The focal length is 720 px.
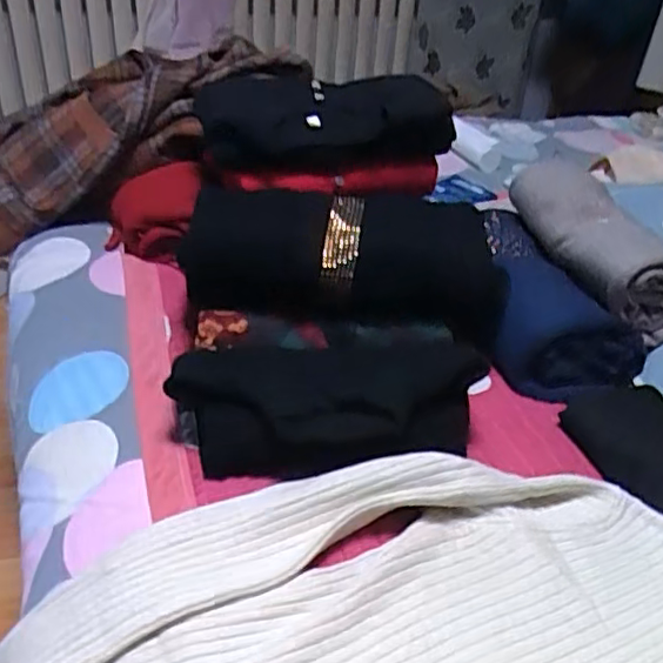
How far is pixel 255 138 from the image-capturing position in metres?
0.77

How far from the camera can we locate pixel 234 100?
0.87 metres

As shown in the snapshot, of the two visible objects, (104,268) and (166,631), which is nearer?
(166,631)

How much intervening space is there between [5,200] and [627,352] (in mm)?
730

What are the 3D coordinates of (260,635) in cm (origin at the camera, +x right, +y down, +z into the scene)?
(-4.7, 20.1, 46.9)

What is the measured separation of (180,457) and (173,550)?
101 mm

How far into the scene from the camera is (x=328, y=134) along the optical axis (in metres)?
0.81

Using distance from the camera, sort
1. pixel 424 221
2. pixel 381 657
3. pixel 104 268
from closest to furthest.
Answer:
pixel 381 657 → pixel 424 221 → pixel 104 268

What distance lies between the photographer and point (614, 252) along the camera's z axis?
738 millimetres

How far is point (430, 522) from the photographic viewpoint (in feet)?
1.82

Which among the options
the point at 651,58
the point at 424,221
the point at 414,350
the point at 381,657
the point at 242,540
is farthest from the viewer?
the point at 651,58

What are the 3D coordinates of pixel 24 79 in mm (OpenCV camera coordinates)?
(-748, -613, 1780)

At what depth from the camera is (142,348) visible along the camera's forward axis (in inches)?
27.53

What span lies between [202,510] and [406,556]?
157 mm

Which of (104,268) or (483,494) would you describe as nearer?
(483,494)

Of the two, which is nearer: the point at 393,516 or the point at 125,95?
the point at 393,516

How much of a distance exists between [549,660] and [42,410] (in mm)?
476

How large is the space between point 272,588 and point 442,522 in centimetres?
14.5

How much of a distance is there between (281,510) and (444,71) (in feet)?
6.20

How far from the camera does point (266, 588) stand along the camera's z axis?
0.49 metres

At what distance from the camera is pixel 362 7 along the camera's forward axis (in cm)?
204.5

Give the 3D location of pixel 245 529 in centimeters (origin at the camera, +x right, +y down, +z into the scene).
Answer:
(-6.4, 14.7, 53.1)

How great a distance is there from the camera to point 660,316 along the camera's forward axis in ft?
2.37
